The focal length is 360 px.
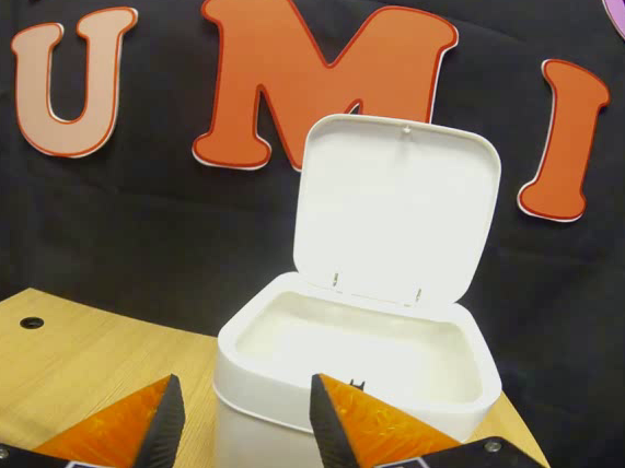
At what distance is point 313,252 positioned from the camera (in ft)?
1.189

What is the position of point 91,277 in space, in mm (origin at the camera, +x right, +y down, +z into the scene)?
(-438, 102, 597)

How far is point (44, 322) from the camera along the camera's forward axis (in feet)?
1.749

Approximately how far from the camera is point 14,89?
416 mm

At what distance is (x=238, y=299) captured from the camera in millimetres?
589

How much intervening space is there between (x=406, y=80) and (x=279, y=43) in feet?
0.580

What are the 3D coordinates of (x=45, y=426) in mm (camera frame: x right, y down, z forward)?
(-343, 310, 301)

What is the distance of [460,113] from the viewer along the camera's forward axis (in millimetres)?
436

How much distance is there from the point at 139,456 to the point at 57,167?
0.615 metres

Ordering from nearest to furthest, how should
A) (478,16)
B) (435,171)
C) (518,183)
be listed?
(435,171)
(478,16)
(518,183)

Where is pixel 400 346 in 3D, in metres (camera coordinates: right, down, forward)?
(0.096, 0.132, 0.345)

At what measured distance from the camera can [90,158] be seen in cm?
48.1

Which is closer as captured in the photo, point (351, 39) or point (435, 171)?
point (435, 171)

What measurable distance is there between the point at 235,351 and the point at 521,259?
522 millimetres

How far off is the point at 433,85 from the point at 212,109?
310 millimetres

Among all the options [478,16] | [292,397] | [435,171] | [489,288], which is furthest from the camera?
[489,288]

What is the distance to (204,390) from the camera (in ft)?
1.589

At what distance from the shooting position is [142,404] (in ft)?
0.347

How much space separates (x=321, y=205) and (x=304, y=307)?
0.119m

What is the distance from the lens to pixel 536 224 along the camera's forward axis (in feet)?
1.628

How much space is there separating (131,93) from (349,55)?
321 mm

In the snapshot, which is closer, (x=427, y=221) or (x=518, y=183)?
(x=427, y=221)

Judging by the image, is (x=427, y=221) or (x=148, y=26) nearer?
(x=427, y=221)
